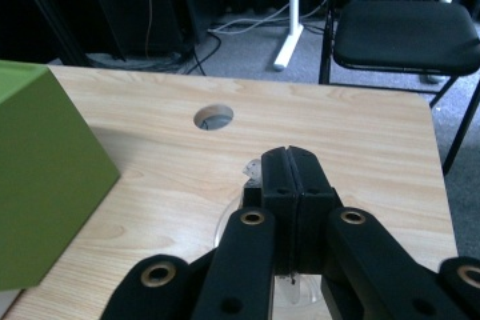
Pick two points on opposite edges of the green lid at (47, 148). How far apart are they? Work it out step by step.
True span ≈ 16.4 cm
Edge pixels: (47, 67), (47, 272)
Apparent span = 272 − 67 = 205 px
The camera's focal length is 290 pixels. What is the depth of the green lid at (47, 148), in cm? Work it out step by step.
Depth = focal length × true span ÷ apparent span = 290 × 16.4 ÷ 205 = 23.2 cm
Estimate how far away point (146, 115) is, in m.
0.373
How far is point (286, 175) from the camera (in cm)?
9.1
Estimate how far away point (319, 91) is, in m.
0.373
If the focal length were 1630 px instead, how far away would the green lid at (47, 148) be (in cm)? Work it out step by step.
Depth = focal length × true span ÷ apparent span = 1630 × 16.4 ÷ 205 = 130.4 cm
